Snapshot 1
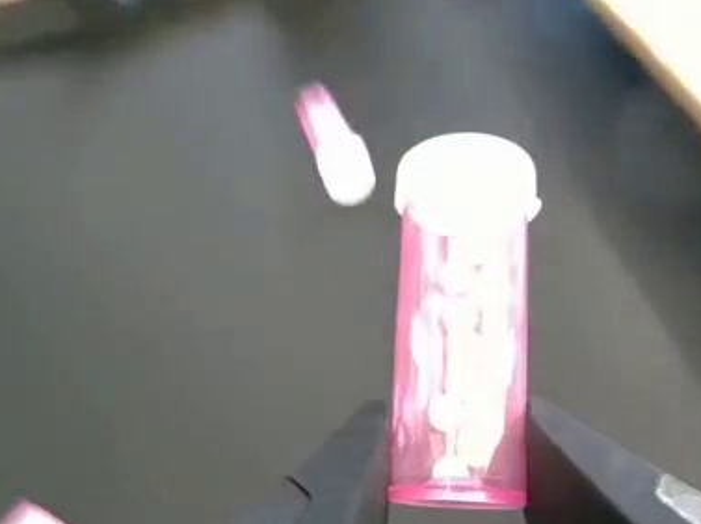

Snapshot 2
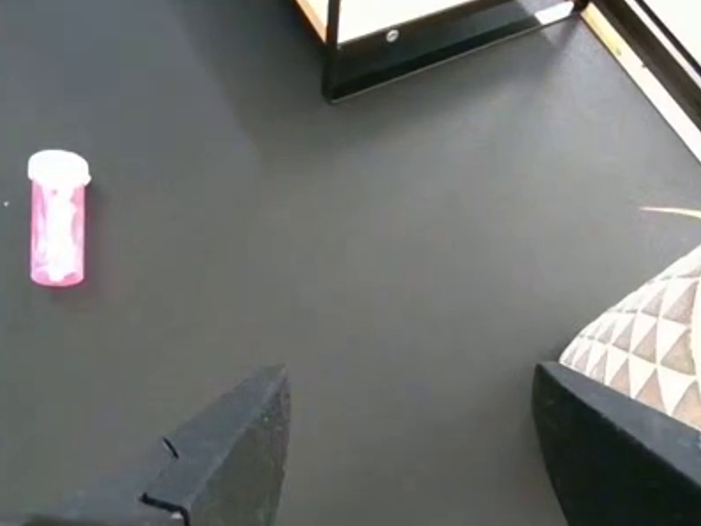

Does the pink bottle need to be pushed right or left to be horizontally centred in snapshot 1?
left

